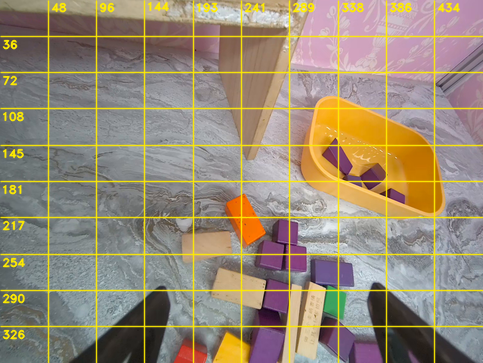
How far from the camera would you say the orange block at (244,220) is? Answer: 0.270 metres
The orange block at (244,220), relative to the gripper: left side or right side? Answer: left
